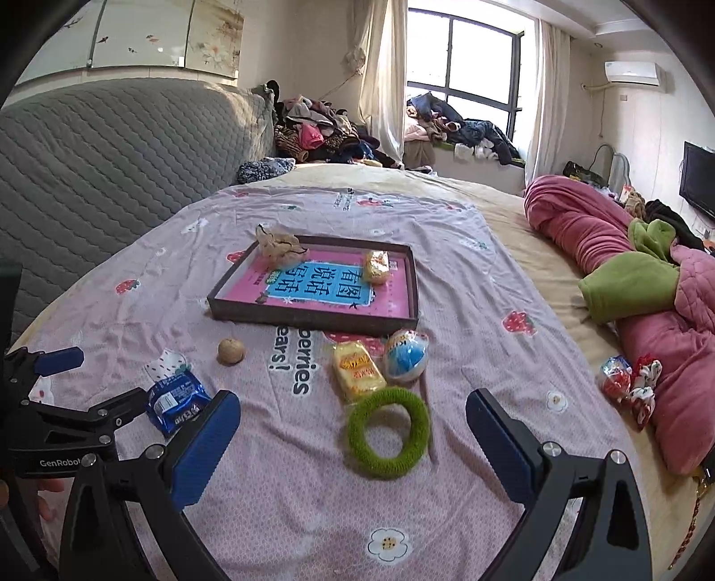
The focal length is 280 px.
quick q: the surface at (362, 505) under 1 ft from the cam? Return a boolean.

true

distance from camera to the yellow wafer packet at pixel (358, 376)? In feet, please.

0.9 ft

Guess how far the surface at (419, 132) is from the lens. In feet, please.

7.2 ft

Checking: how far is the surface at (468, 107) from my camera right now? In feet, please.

8.0 ft

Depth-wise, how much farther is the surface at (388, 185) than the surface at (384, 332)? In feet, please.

2.5 ft

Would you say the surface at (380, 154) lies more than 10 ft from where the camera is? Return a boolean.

false

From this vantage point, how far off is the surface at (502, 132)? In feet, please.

7.4 ft

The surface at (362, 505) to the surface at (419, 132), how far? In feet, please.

9.3 ft

